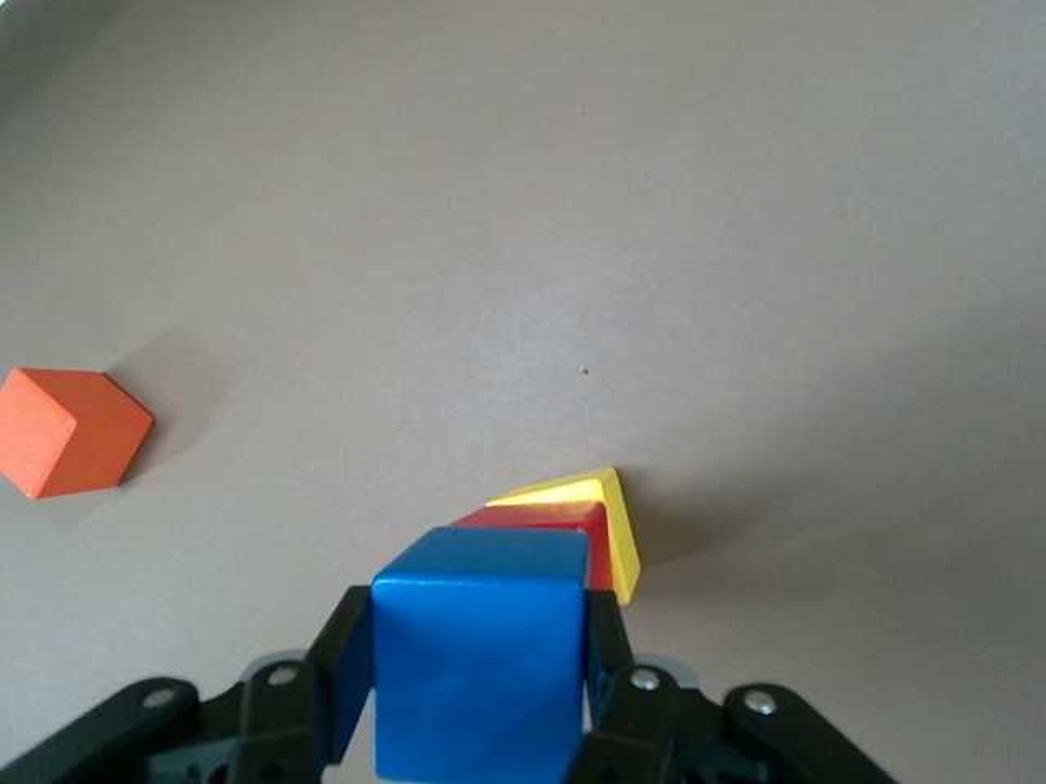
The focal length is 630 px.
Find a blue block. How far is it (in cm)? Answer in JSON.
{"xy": [478, 605], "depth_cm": 14.1}
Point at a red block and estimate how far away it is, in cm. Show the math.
Pixel: (74, 432)
Endpoints: (76, 371), (76, 492)
Apparent size = 492 − 371 = 121 px
Physical size ≈ 6.6 cm
Depth = focal length × physical size / apparent size = 630 × 6.6 / 121 = 34.4 cm
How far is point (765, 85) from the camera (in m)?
0.28
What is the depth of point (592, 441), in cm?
29.5
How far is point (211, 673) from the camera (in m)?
0.35
